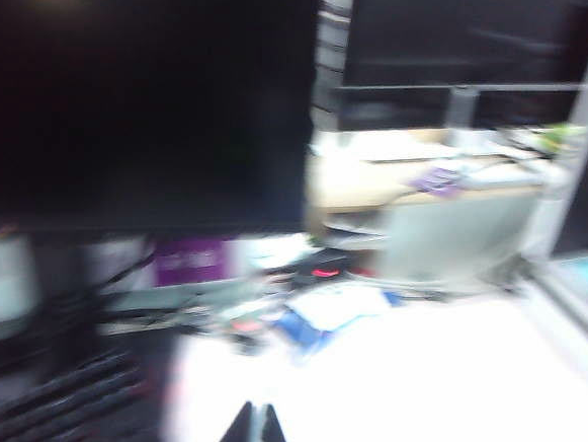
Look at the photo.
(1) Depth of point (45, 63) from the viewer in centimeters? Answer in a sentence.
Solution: Its depth is about 35.1 centimetres.
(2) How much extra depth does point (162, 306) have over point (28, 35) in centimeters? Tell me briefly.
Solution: by 30.0 centimetres
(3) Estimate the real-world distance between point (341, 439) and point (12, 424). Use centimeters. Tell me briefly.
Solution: About 35.0 centimetres.
